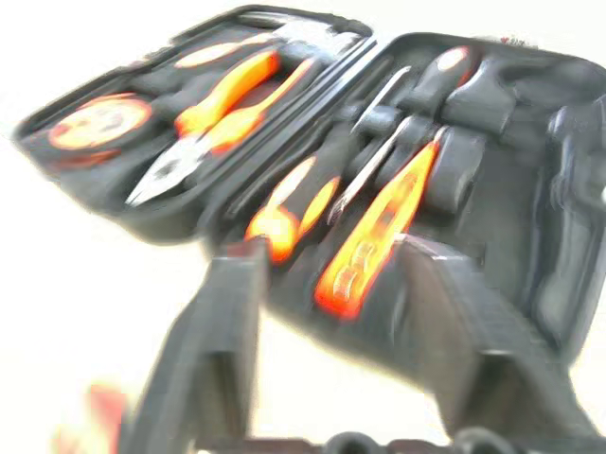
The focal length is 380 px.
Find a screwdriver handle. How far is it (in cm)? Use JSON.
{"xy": [299, 199], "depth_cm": 16.3}
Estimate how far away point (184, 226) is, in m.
0.168
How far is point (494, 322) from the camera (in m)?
0.062
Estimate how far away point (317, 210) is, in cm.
16.5
